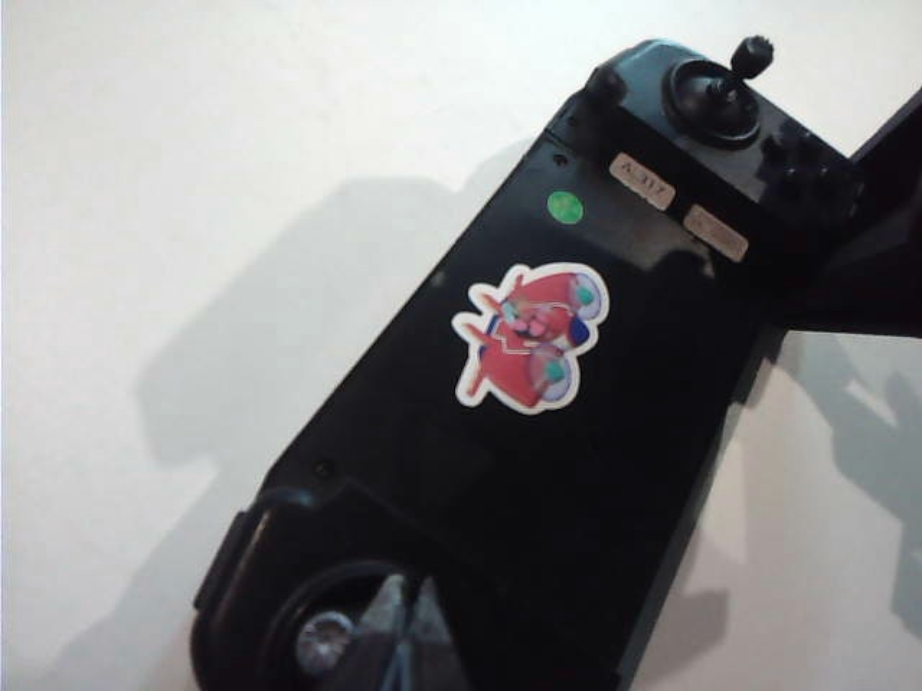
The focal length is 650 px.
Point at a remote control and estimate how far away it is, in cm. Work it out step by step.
Position in the image: (562, 434)
Edge pixels: (424, 281), (702, 504)
Span in pixels = sqrt((702 - 424)**2 + (504 - 281)**2) = 356 px
True span ~ 8.7 cm
Distance from the camera = focal length * true span / span in pixels = 650 * 8.7 / 356 = 15.9 cm
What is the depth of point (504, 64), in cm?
22.3
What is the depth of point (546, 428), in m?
0.15
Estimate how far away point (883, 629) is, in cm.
19.9
